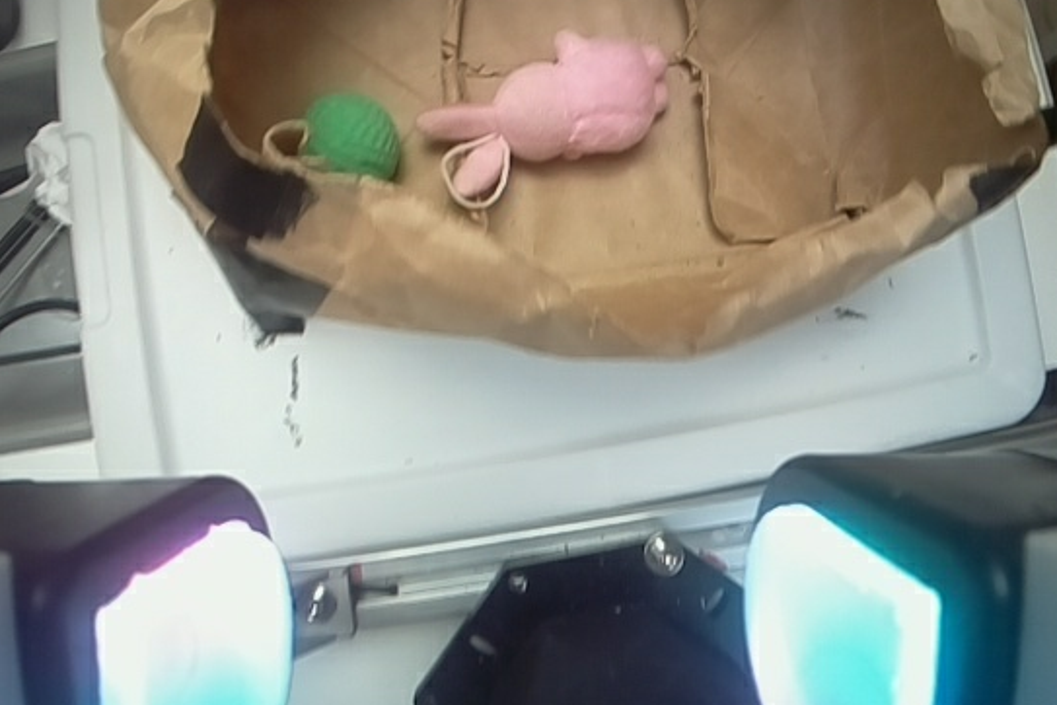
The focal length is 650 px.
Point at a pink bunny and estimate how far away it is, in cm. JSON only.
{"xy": [592, 102], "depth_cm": 24.2}
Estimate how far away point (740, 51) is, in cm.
28.1
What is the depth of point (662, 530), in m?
0.262
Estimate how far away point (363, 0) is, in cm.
27.1
